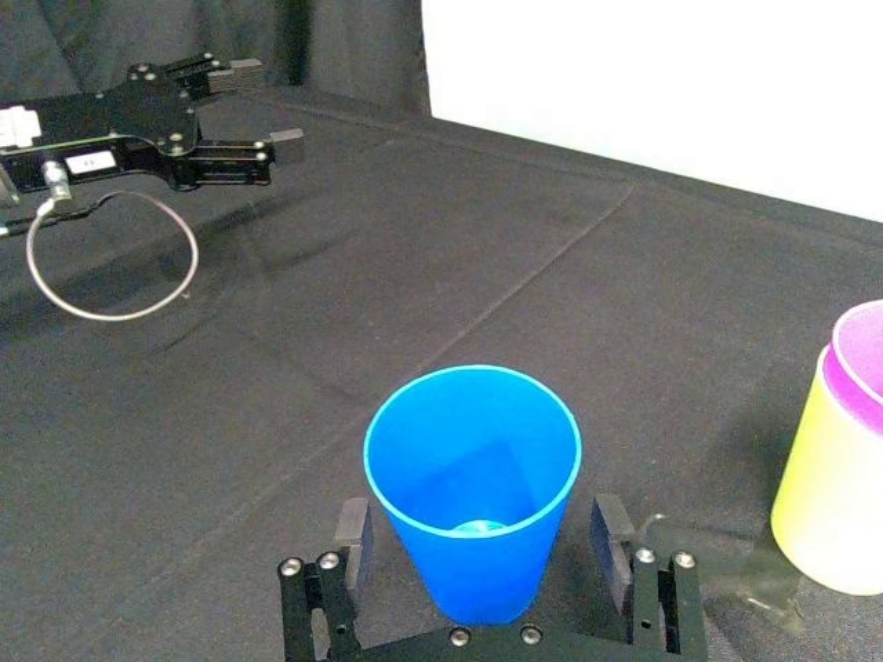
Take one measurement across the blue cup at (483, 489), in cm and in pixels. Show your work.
Real span ≈ 6.2 cm
Edge pixels: (398, 536), (579, 436)
Span in the image = √((579 - 398)² + (536 - 436)²) = 207 px
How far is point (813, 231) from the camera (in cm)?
37.9
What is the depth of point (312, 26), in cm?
79.9
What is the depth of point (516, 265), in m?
0.379
